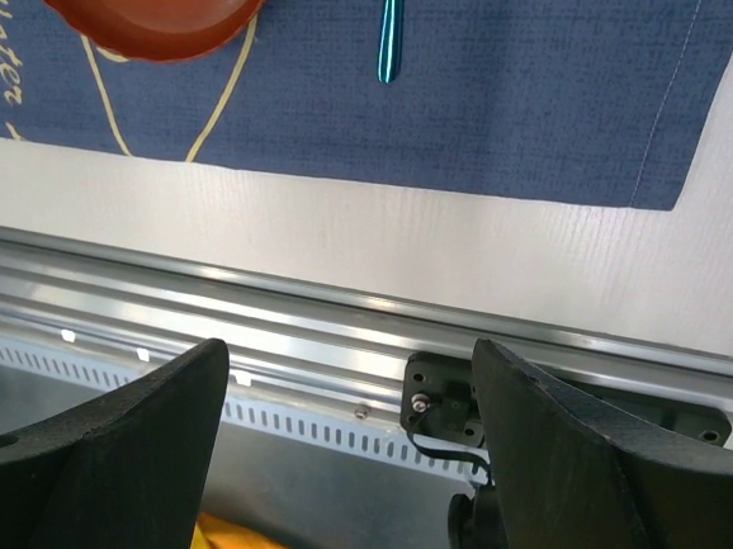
Relative to the camera, the plate at (146, 6) sits at a depth of 265 mm.
Measured in 3D, the distance from the plate at (146, 6) to the spot at pixel (239, 492) is 419 mm.
From the spot at pixel (618, 51) to the spot at pixel (52, 544) it is 258 mm.
